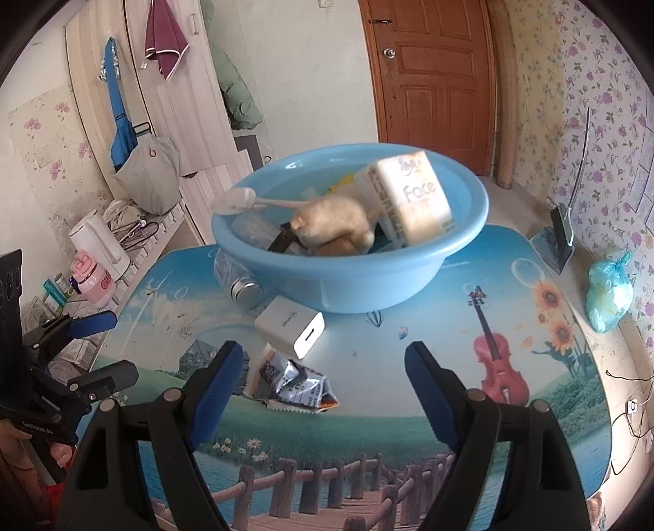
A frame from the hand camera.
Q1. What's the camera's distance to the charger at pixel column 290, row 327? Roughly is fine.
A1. It's about 0.19 meters away.

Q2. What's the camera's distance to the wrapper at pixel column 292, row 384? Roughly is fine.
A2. It's about 0.14 meters away.

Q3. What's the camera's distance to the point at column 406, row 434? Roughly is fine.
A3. It's about 0.14 meters away.

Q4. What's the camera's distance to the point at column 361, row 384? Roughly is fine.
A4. It's about 0.17 meters away.

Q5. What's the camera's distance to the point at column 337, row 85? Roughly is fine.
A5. It's about 1.15 meters away.

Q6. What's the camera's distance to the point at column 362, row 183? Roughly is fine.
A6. It's about 0.16 meters away.

